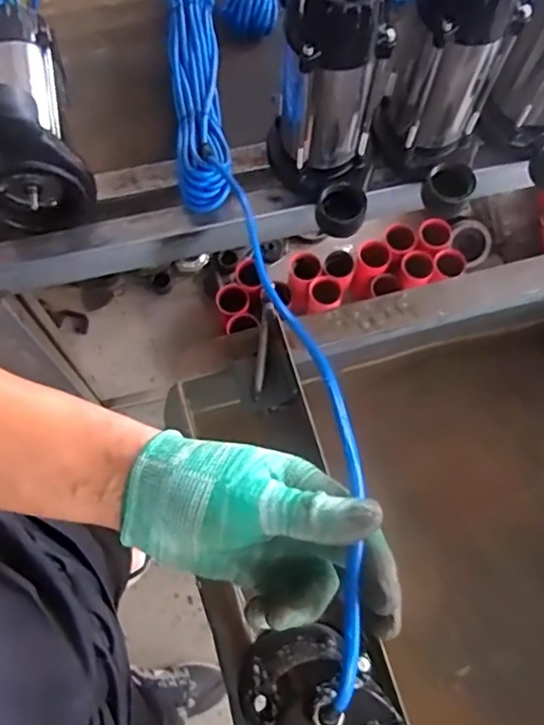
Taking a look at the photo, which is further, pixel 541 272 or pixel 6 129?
pixel 541 272

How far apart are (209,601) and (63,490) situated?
306mm

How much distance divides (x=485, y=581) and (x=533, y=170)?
53.3 cm

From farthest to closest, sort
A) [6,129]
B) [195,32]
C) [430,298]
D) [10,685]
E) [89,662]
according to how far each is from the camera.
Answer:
1. [195,32]
2. [430,298]
3. [6,129]
4. [89,662]
5. [10,685]

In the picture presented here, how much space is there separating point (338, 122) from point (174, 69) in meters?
0.212

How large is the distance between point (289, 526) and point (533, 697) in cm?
64.9

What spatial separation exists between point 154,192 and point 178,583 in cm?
90.9

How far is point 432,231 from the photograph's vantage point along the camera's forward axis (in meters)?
1.421

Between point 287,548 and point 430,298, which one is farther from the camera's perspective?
point 430,298

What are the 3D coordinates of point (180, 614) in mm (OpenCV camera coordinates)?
(-207, 576, 1253)

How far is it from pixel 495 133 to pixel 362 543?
599 millimetres

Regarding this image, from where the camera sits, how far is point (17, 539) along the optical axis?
1.272 feet

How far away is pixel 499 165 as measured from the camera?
2.421 ft

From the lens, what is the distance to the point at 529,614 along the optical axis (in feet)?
2.445

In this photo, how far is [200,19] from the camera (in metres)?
0.756

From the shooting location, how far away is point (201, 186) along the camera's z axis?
665mm

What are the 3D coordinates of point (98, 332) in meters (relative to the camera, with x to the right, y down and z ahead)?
(-0.449, -0.065, 1.523)

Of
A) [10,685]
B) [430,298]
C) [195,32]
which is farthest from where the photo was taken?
[195,32]

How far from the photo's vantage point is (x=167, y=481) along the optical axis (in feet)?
0.966

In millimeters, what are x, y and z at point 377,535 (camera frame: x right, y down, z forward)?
(52, 87, 281)

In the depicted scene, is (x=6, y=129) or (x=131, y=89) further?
(x=131, y=89)

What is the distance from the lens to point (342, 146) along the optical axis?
0.685 meters

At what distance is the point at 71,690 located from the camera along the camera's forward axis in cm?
33.1
